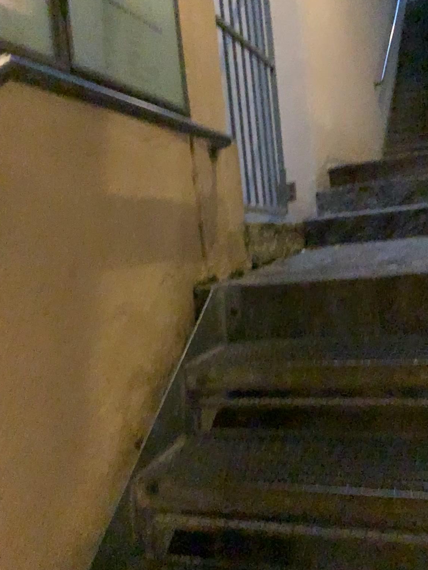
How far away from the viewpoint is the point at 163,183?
173cm

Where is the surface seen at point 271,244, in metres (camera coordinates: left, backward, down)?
(-0.26, -2.66, -0.18)

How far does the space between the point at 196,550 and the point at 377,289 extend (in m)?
0.88

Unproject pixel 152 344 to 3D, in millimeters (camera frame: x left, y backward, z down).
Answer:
(165, -1598, 160)

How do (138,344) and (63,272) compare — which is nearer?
(63,272)

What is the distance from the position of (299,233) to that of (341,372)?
169 cm

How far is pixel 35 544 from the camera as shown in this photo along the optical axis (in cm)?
108

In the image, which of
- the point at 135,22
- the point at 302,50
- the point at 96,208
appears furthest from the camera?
the point at 302,50

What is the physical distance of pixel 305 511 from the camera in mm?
1117

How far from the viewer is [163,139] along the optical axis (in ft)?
5.73

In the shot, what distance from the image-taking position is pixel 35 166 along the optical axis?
1191 mm

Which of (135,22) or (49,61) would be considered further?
(135,22)

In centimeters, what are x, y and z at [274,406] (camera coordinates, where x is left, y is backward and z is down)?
(-15, -145, 29)

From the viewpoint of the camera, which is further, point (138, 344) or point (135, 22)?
point (135, 22)

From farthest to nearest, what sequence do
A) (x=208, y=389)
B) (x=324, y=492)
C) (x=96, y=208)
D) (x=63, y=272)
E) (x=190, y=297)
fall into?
(x=190, y=297) → (x=208, y=389) → (x=96, y=208) → (x=63, y=272) → (x=324, y=492)

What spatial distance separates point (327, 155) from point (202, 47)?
6.57 ft

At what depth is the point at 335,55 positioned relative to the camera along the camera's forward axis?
4428 millimetres

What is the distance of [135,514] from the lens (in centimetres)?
125

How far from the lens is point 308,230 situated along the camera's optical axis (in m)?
3.11

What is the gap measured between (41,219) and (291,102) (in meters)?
2.67

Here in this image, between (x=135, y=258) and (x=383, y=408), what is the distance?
71 cm

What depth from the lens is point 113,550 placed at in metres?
1.15

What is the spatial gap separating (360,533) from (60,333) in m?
0.70
